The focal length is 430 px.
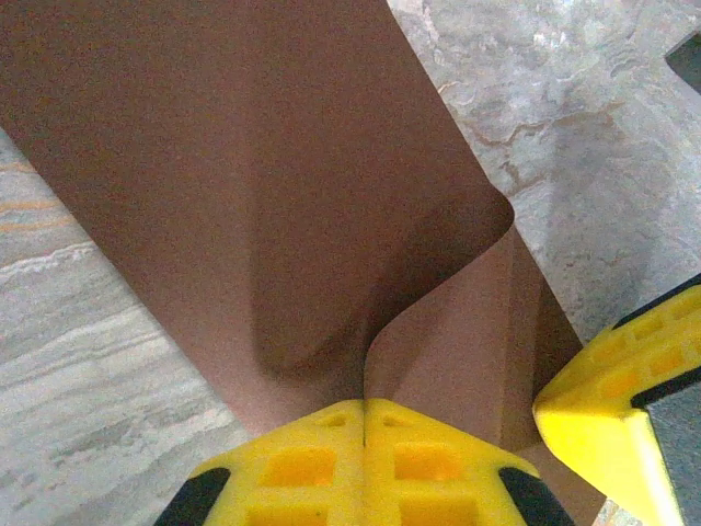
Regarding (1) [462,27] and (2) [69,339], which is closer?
(2) [69,339]

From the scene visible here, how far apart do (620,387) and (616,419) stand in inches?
0.46

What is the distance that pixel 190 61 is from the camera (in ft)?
0.31

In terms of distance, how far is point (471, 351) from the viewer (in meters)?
0.12

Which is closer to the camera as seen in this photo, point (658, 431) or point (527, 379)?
point (658, 431)

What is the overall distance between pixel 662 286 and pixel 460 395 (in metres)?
0.10

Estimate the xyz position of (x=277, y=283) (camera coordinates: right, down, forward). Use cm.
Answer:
(-1.8, 0.5, 10.1)

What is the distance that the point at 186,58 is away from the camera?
0.312 ft

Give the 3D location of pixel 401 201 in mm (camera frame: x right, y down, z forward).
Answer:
(12, -17, 116)

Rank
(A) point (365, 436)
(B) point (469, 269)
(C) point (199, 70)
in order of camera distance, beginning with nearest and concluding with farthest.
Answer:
(A) point (365, 436) < (C) point (199, 70) < (B) point (469, 269)

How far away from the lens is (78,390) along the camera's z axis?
0.08 meters

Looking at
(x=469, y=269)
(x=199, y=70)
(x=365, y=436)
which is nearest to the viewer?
(x=365, y=436)

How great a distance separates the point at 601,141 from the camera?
15.1 cm

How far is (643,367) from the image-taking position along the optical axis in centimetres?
10.5

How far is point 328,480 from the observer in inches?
2.85

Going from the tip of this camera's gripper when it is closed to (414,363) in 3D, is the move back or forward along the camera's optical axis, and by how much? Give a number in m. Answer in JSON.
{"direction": "forward", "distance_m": 0.022}

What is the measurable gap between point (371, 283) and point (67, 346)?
0.222 ft

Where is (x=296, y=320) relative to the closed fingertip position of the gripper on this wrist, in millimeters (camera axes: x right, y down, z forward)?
(-15, -21, 10)

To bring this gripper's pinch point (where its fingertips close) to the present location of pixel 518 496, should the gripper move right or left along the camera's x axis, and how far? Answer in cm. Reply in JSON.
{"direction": "right", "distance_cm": 2.0}

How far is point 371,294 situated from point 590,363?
0.229ft

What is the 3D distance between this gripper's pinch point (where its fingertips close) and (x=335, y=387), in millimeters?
15

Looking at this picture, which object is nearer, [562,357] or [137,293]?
[137,293]

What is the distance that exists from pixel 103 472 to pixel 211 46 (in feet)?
0.31

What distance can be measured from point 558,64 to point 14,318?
167 millimetres

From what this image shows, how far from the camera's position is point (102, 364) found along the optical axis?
8.6 centimetres

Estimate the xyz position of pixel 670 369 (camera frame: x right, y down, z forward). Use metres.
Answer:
(0.072, 0.024, 0.098)

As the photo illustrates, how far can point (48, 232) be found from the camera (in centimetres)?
8.4
